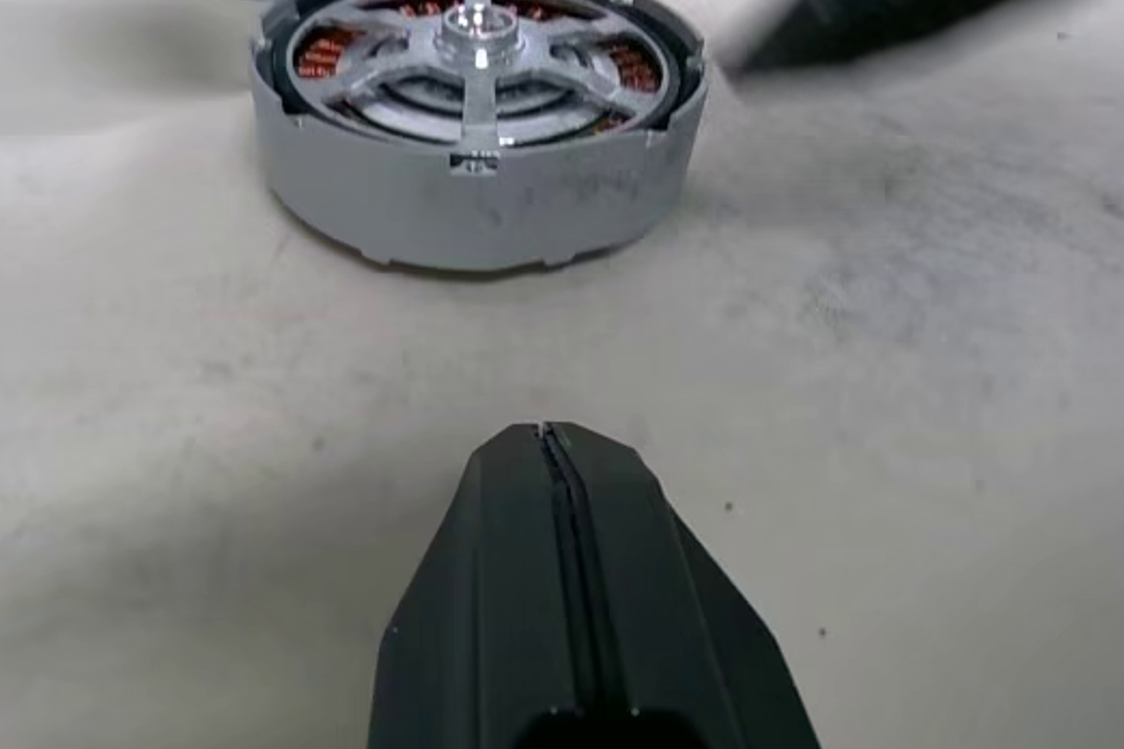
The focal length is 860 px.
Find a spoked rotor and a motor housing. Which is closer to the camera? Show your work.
Spoked rotor: at (476, 50), depth ≈ 18.0 cm
Motor housing: at (472, 186), depth ≈ 14.9 cm
Depths: 14.9 < 18.0
Closer: motor housing
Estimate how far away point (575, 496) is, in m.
0.075
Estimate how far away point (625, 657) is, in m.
0.061
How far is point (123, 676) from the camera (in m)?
0.107
